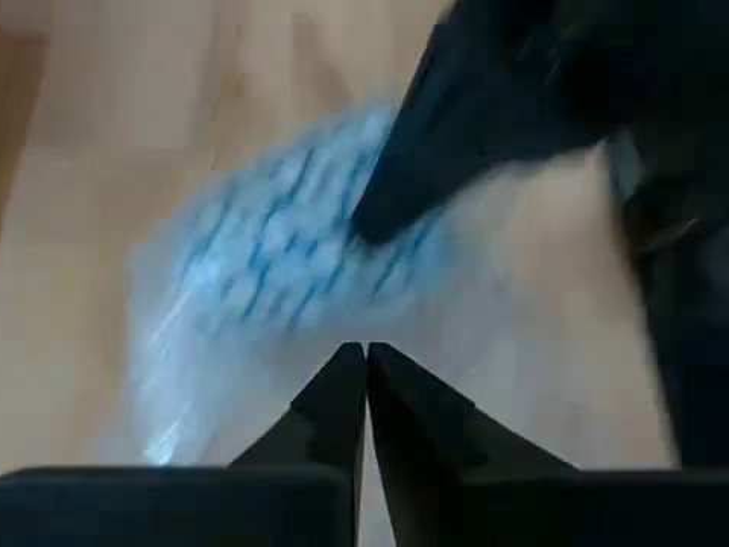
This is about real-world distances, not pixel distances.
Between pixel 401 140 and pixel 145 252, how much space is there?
5.50 inches

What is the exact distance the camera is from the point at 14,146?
0.754ft

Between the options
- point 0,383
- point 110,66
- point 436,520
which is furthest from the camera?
point 110,66

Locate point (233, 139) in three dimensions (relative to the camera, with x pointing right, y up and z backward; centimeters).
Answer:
(-7.6, 7.8, -27.9)

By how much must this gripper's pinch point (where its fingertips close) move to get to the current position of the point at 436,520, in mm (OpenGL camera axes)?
(9, -12, 45)

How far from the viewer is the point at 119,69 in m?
0.27

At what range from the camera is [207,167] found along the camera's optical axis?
26.7 cm

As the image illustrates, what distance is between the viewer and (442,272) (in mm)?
303

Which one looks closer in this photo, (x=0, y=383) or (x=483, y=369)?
(x=0, y=383)

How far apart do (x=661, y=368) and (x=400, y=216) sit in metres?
0.24

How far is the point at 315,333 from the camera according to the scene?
0.26 meters

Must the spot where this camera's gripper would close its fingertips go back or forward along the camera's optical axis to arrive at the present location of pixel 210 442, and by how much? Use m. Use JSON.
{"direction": "forward", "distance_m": 0.111}

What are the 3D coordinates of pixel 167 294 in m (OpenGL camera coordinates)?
(-0.097, -0.010, -0.235)

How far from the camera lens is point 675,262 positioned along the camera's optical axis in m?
0.35

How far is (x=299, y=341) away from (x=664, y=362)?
0.812ft

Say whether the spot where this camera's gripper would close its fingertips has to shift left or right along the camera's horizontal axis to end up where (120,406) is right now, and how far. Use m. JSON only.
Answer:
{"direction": "left", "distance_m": 0.110}

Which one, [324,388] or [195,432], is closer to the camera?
[324,388]

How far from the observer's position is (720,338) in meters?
0.34

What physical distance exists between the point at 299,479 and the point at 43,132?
0.27 m

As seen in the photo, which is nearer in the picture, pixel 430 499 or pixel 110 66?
pixel 430 499

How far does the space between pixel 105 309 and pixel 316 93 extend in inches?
7.29

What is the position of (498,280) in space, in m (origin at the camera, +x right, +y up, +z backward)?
(0.083, -0.004, -0.317)

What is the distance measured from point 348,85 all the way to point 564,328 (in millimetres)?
211

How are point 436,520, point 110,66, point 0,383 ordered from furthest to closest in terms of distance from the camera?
point 110,66
point 0,383
point 436,520

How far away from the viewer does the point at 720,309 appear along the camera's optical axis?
338mm

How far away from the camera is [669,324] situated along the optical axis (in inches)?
13.58

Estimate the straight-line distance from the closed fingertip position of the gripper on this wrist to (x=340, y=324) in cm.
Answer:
15.7
